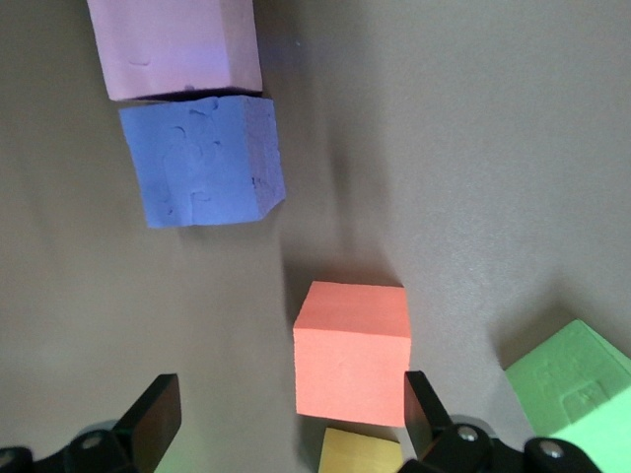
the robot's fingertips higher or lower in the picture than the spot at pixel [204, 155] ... lower
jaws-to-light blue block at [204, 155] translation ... 4.2 centimeters left; 9.6 centimeters up; 2.7 centimeters forward
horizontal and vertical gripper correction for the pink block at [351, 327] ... 2.9 centimeters right; 0.8 centimeters up
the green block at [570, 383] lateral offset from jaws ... 15.2 centimeters right
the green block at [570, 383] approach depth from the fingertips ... 4.2 centimeters
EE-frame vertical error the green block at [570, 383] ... 2.7 centimeters down
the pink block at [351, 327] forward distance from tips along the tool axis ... 4.0 centimeters
